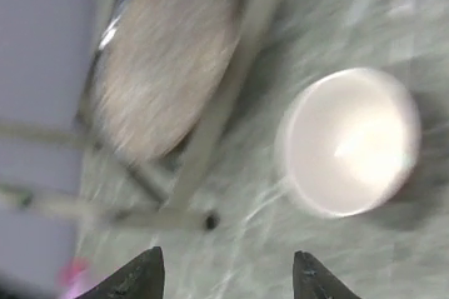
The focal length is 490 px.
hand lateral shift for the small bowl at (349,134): 9.7 centimeters right
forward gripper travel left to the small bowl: 24.5 centimeters
